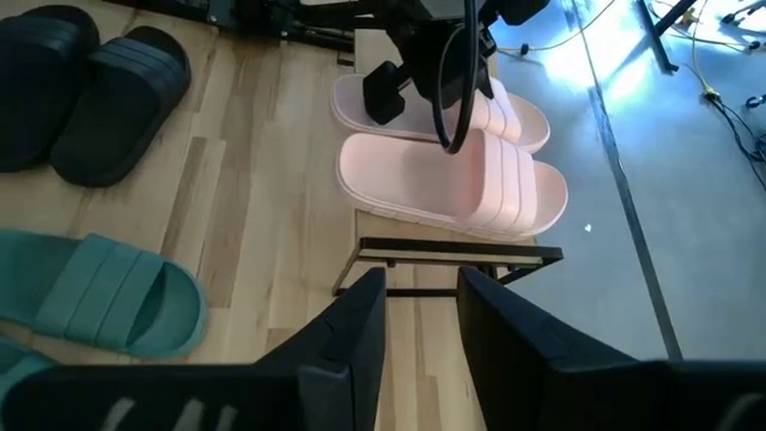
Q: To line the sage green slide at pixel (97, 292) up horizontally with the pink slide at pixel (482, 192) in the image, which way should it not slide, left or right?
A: Left.
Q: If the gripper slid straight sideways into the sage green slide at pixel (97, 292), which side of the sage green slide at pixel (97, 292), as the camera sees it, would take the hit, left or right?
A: Right.
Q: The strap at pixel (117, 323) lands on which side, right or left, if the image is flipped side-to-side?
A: Right.
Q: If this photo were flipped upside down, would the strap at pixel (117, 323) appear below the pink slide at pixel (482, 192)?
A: No.
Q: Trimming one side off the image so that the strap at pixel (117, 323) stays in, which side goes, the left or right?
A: Right.
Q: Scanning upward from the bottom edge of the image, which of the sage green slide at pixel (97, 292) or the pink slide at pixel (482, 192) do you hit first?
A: The sage green slide.
